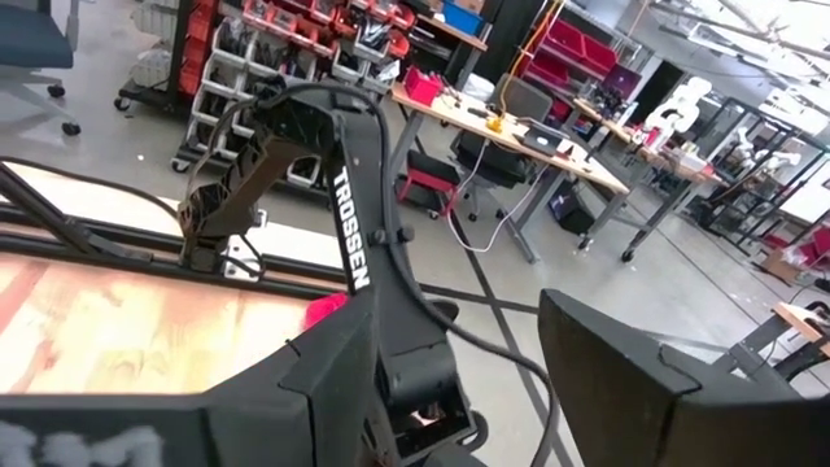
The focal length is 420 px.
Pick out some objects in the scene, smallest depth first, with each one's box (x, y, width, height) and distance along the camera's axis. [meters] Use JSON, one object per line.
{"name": "wooden desk", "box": [0, 166, 340, 228], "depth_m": 0.491}
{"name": "blue office chair", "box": [0, 0, 80, 136], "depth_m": 1.673}
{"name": "wooden desk", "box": [712, 302, 118, 91], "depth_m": 2.055}
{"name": "red storage bin", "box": [405, 66, 39, 40], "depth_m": 2.282}
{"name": "wooden desk", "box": [392, 83, 236, 180], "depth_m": 2.426}
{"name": "red step stool", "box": [398, 150, 64, 68], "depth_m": 2.808}
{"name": "white robot", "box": [643, 77, 69, 72], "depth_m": 3.089}
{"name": "black office chair", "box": [451, 74, 101, 148], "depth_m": 3.145}
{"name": "wooden desk", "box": [573, 99, 151, 85], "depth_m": 3.425}
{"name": "computer monitor", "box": [603, 65, 38, 34], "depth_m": 4.185}
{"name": "red storage bin", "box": [582, 36, 35, 42], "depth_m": 4.953}
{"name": "white robot", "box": [735, 127, 66, 46], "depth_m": 4.985}
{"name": "red storage bin", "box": [540, 21, 47, 43], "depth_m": 4.988}
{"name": "cardboard box", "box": [760, 249, 44, 36], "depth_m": 5.045}
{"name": "red storage bin", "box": [524, 54, 45, 36], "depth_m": 5.050}

